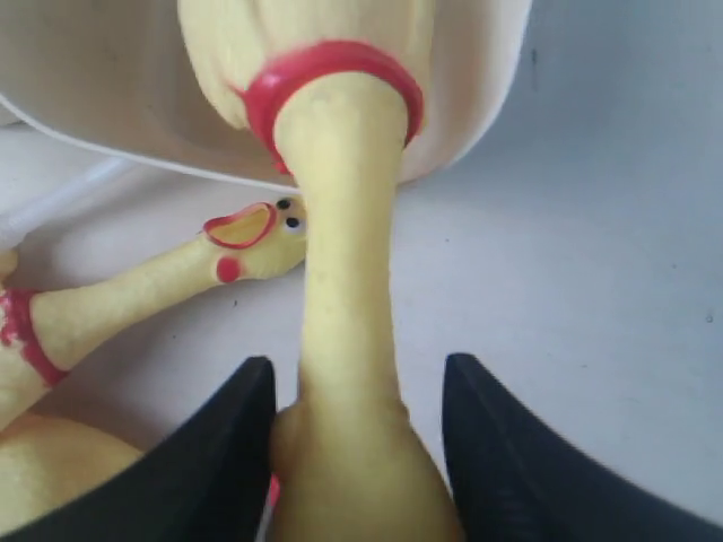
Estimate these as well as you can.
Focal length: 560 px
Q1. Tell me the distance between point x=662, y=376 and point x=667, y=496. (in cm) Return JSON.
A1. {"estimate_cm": 7.2}

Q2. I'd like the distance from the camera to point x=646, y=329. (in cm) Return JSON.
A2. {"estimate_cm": 33.4}

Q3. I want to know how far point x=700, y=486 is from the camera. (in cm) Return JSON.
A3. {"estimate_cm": 33.6}

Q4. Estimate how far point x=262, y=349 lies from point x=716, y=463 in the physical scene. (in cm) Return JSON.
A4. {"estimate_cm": 28.0}

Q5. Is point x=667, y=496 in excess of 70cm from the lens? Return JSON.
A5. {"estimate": false}

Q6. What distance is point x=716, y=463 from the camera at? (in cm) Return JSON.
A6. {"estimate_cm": 33.7}

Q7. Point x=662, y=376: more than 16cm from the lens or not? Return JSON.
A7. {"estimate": true}

